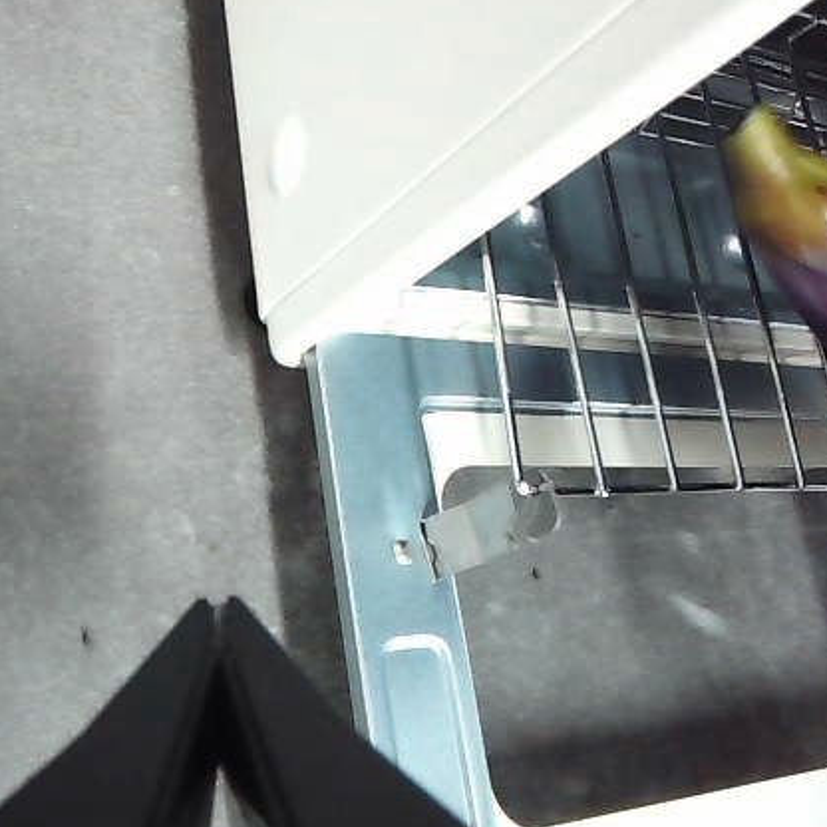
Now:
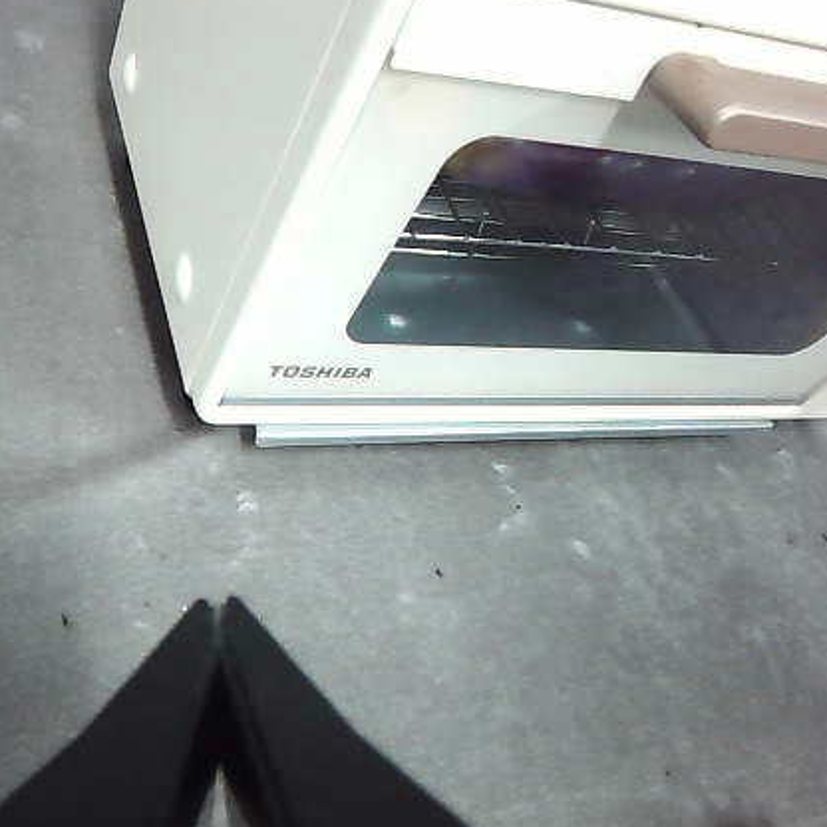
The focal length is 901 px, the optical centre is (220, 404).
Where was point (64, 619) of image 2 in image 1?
[85, 635]
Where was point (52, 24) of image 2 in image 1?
out of view
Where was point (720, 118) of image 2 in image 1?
out of view
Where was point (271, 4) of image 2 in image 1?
out of view
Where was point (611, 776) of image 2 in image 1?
out of view
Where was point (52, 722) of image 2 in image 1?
hidden
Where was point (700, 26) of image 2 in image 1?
out of view
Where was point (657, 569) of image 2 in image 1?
[762, 573]
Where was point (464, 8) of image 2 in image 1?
out of view
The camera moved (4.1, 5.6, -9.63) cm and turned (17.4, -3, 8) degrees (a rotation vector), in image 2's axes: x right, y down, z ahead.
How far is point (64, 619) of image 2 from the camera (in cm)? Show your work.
Same point in image 1: (85, 635)
Lens distortion: small
Corrected for the turn = (85, 635) rotated by (-17.4, 3, -8) degrees = (176, 975)
Parallax in y = 975 − 619 = 356 px
Pixels from centre = 975 − 404 = 571 px
Depth = (focal length × move down − pixels from centre × move ahead) ÷ parallax = (901 × 5.6 − 571 × (-9.63)) ÷ 356 = (5045.6 − (-5498.73)) ÷ 356 = 10544.33 ÷ 356 = 29.6 cm
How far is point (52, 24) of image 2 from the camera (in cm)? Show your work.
Same point in image 1: out of view, so can't triangulate
Depth ≈ 50.9 cm
